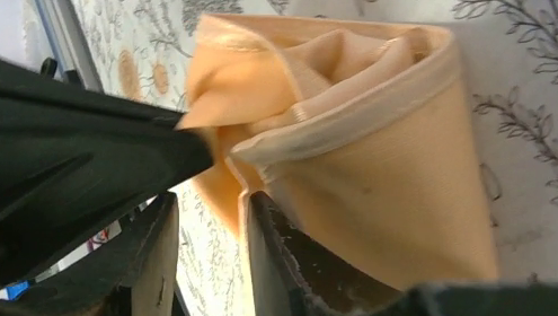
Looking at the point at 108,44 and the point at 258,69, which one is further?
the point at 108,44

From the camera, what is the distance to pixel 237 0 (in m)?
0.19

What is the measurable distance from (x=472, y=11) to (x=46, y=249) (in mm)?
135

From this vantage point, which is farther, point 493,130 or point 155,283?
point 493,130

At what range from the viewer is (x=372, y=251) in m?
0.13

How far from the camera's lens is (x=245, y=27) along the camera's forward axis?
0.13m

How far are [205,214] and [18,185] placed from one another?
13.1 cm

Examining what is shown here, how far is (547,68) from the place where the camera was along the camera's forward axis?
0.342ft

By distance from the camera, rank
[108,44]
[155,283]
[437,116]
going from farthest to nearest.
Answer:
1. [108,44]
2. [437,116]
3. [155,283]

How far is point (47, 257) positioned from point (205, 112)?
0.224ft

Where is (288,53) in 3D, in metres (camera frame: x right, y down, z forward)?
(0.002, -0.027, 0.126)

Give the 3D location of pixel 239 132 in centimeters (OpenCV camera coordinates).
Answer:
(-1.2, -0.7, 14.0)

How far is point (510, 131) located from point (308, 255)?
0.06 meters

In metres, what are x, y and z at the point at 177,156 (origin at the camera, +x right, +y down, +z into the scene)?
(-0.030, 0.000, 0.141)

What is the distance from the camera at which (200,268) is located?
0.28 metres

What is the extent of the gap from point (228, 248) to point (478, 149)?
0.15 m

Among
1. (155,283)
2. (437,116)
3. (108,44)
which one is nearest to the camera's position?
(155,283)

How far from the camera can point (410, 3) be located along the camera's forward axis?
0.13m

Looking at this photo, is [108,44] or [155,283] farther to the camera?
[108,44]

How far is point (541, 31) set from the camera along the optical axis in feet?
0.34

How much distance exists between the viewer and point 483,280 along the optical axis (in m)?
0.12

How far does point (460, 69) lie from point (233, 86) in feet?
0.19

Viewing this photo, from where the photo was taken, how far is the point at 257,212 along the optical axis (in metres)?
0.12
